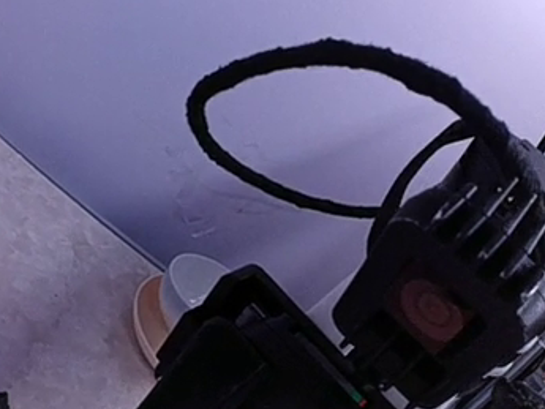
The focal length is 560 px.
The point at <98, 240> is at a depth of 65 cm.
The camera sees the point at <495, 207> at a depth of 10 cm.
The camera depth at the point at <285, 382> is 15 cm.
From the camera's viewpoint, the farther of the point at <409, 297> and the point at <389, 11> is the point at <389, 11>.
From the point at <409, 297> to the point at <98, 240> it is 59 cm.
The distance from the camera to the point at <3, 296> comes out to 47 cm.
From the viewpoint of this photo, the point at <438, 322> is 11 cm away.
